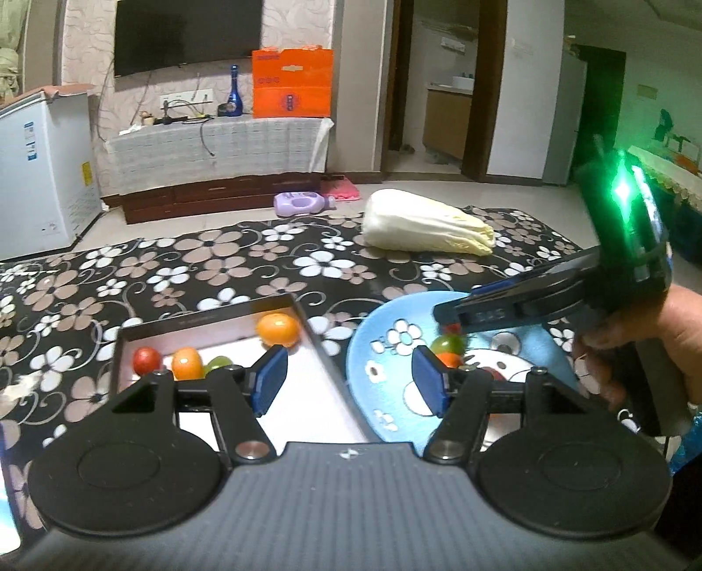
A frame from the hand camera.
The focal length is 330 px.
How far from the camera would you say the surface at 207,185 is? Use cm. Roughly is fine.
161 centimetres
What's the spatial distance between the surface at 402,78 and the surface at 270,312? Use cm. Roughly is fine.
347 centimetres
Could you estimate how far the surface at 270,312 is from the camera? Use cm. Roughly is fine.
31 centimetres
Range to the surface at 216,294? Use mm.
370 millimetres
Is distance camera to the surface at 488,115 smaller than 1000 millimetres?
No
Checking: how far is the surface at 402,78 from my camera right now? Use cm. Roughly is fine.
298 centimetres
